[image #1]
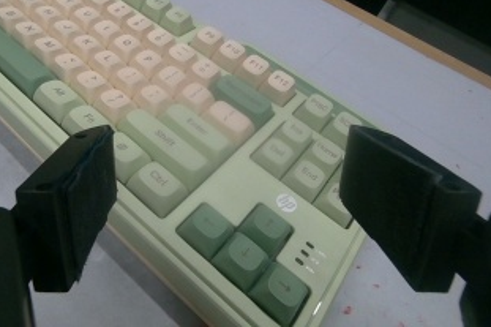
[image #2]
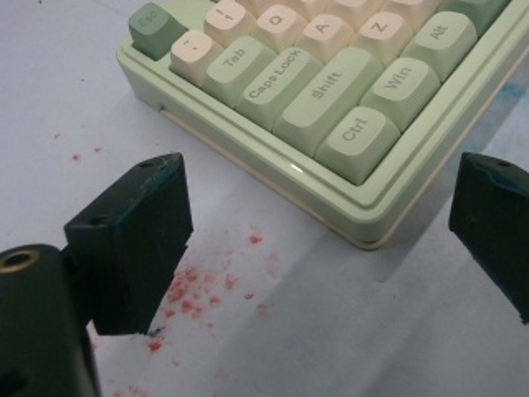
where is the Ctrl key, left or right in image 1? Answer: left
